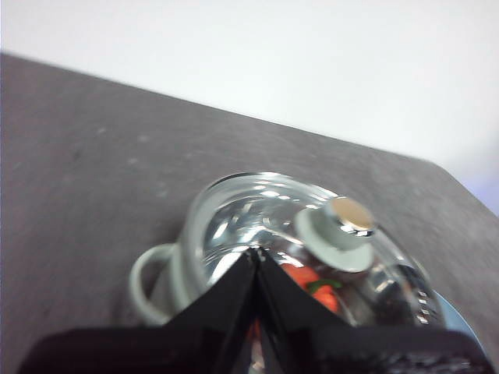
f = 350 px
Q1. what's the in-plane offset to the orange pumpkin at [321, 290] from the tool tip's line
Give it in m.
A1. right by 0.060 / down by 0.129

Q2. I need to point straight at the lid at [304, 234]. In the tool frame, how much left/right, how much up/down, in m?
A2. right by 0.039 / down by 0.063

